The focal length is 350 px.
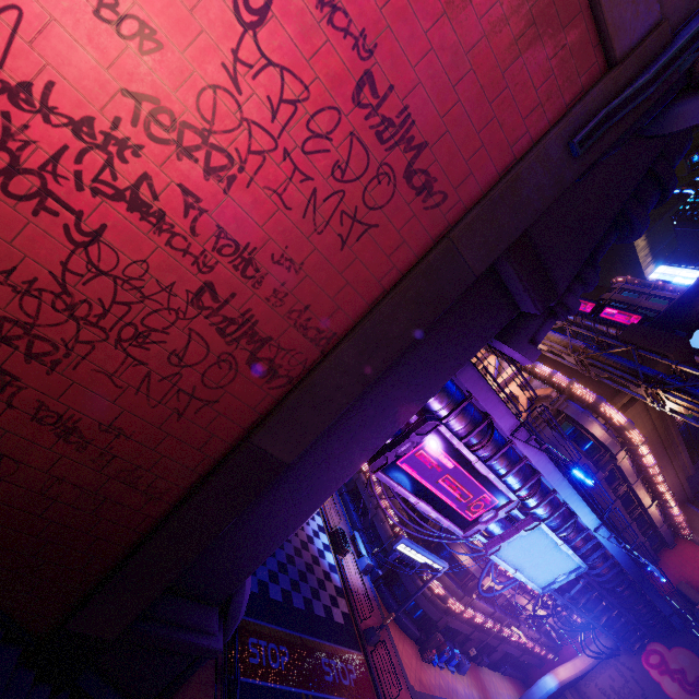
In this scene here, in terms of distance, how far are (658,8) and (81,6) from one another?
10513 millimetres

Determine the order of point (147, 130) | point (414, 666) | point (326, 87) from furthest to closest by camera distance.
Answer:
point (414, 666) → point (326, 87) → point (147, 130)

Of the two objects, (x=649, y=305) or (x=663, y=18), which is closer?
(x=663, y=18)

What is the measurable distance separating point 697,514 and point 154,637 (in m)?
49.3

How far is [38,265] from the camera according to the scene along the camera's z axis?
5.75 meters

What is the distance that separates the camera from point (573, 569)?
1950 centimetres

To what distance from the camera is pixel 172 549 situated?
8234 mm

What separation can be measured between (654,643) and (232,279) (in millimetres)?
47528

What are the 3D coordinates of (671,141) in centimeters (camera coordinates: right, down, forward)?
(974, -630, 1058)

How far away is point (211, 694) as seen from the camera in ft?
44.0

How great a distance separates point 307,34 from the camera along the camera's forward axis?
5719 millimetres

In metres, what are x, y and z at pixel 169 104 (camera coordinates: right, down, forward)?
(-2.83, -3.86, 5.51)

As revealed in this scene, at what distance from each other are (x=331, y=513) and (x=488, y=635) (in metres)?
17.4

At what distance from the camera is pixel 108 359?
6.59 meters

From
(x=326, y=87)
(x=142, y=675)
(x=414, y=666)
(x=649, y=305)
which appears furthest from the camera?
(x=649, y=305)

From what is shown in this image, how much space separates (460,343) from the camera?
10.1 meters

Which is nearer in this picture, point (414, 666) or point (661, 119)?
point (661, 119)

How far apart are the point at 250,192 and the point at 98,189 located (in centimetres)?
236

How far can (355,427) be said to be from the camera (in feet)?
33.0

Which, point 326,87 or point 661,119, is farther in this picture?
point 661,119

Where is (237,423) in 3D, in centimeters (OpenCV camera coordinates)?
(-253, 167, 790)

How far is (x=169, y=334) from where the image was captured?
266 inches

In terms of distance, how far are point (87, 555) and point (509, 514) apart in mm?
19308
